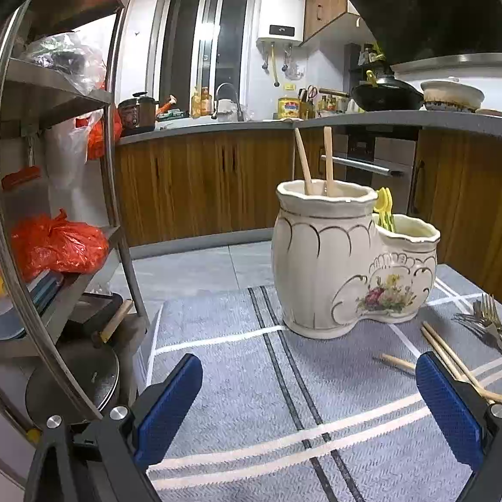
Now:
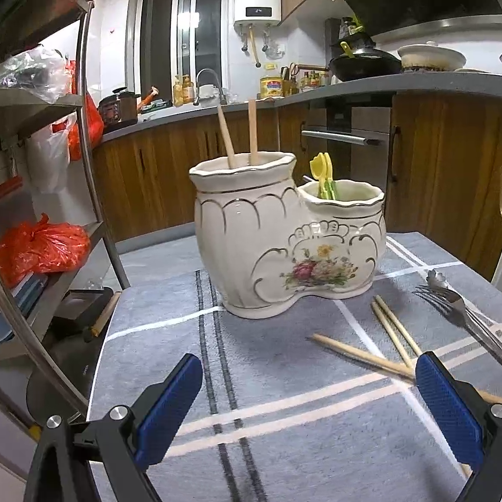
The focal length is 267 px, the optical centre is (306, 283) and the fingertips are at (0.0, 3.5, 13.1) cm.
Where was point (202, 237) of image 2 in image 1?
[288, 258]
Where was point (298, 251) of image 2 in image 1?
[374, 279]
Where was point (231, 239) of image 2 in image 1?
[323, 264]
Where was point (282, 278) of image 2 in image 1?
[357, 302]
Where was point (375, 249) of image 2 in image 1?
[431, 280]
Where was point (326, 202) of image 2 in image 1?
[399, 236]
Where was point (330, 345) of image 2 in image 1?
[397, 364]
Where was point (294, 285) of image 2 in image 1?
[362, 309]
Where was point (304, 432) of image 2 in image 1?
[387, 441]
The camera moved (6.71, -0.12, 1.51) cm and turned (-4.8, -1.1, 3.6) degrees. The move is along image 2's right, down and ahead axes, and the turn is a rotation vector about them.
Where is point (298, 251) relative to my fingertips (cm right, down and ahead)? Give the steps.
Same point in image 1: (374, 279)
Lens distortion: small
Corrected for the turn = (374, 279) rotated by (4.8, 1.1, -3.6) degrees = (379, 252)
Shift in x = 379 - 298 = 81 px
Pixels from centre = 379 - 306 = 73 px
Depth = (focal length × move right - pixels from centre × move ahead) / shift = (267 × 6.71 - 73 × 1.51) / 81 = (1791.57 - 110.23) / 81 = 1681.34 / 81 = 20.8 cm
Right of the camera = (x - centre x) × depth / focal length = (298 - 306) × 20.8 / 267 = -0.6 cm
Down from the camera = (y - centre y) × depth / focal length = (251 - 283) × 20.8 / 267 = -2.5 cm
Offset = (right, down, depth) - fingertips = (-0.6, -2.5, 20.8) - (0.0, 3.5, 13.1) = (-0.6, -6.0, 7.7) cm
Would closing now pinch that exact spot? no
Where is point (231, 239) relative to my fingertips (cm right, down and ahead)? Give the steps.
Same point in image 1: (323, 264)
Lens distortion: small
Corrected for the turn = (323, 264) rotated by (4.8, 1.1, -3.6) degrees = (326, 240)
Shift in x = 326 - 231 = 95 px
Pixels from centre = 326 - 306 = 20 px
Depth = (focal length × move right - pixels from centre × move ahead) / shift = (267 × 6.71 - 20 × 1.51) / 95 = (1791.57 - 30.2) / 95 = 1761.37 / 95 = 18.5 cm
Right of the camera ≈ -5.4 cm
Down from the camera ≈ -3.1 cm
Offset = (right, down, depth) - fingertips = (-5.4, -3.1, 18.5) - (0.0, 3.5, 13.1) = (-5.4, -6.6, 5.4) cm
Would closing now pinch that exact spot? no
